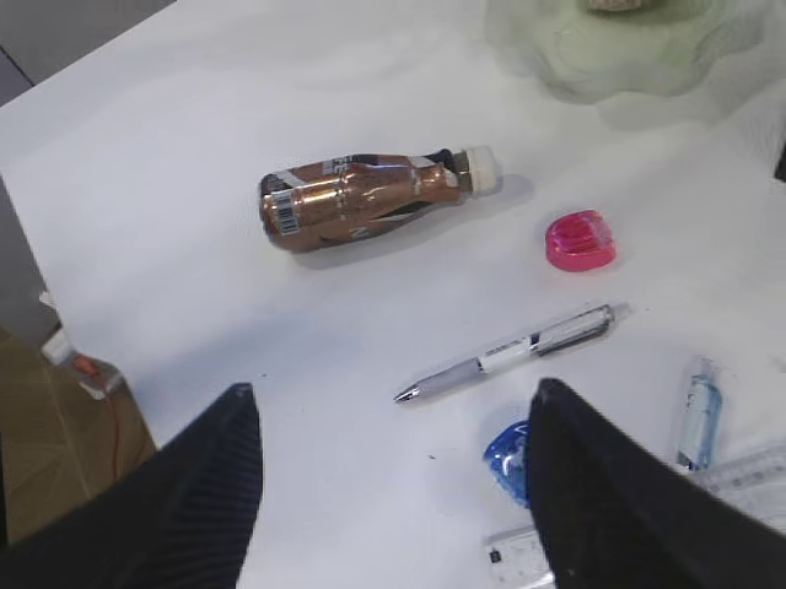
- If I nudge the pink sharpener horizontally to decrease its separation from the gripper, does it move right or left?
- Left.
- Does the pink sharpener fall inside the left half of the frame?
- No.
